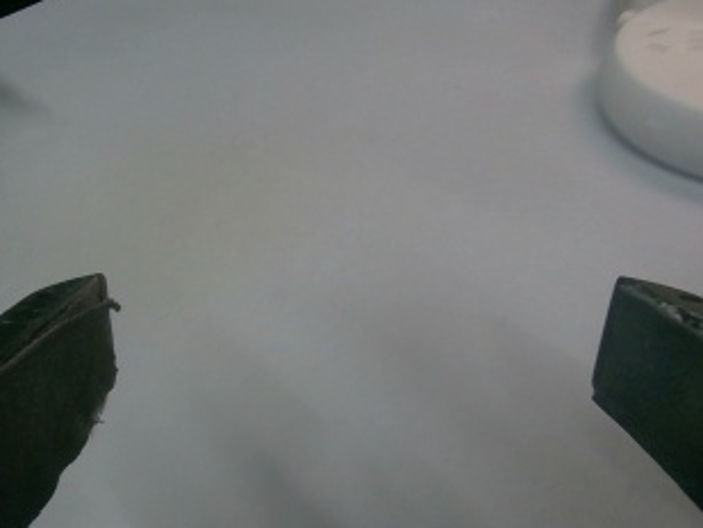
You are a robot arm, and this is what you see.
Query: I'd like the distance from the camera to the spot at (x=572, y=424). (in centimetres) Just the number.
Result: 14.2
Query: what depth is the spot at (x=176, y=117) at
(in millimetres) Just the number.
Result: 287
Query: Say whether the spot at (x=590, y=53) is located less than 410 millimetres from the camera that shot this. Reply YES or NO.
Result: YES
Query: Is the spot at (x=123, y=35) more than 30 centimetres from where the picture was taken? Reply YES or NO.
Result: YES
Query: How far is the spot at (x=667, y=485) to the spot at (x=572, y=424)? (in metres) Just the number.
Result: 0.024
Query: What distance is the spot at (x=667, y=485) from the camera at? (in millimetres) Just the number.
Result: 130
